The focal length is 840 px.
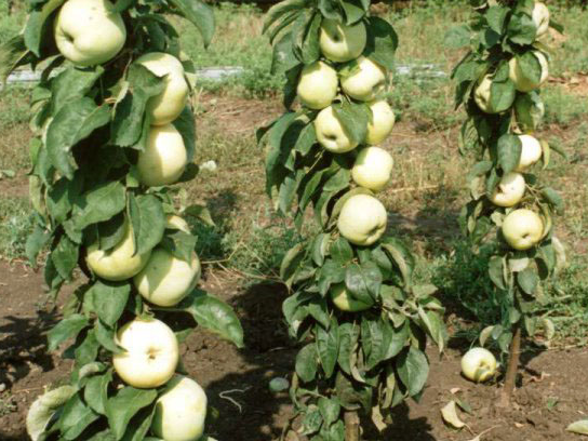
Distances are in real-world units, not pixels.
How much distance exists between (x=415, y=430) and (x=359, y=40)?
5.52 ft

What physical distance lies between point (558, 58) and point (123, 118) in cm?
841

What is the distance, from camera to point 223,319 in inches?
75.2

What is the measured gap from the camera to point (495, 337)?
3.41m

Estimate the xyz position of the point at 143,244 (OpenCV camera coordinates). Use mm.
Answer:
(-308, 50, 1717)

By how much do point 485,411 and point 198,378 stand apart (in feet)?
4.04

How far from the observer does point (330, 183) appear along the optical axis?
2.44m

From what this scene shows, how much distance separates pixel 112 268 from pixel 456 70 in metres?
1.88

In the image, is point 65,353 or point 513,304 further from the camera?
point 513,304

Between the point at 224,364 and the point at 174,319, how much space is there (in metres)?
1.79

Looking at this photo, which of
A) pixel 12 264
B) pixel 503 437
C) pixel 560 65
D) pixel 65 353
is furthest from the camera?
pixel 560 65

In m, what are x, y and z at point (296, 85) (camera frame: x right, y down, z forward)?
(0.01, -0.39, 2.44)

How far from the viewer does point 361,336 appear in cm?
252

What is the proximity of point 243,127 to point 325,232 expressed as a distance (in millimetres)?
5268

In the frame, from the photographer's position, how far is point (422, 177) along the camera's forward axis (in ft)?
20.0

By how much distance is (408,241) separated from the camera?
4.95 m

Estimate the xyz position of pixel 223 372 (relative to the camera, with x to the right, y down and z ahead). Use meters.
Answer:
(-0.31, 0.67, 3.73)

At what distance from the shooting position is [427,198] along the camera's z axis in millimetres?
5875

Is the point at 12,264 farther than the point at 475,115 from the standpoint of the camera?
Yes

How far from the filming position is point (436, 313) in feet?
8.45

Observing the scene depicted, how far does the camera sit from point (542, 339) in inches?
158

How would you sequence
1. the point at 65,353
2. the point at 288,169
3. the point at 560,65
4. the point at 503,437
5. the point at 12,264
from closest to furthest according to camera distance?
1. the point at 65,353
2. the point at 288,169
3. the point at 503,437
4. the point at 12,264
5. the point at 560,65
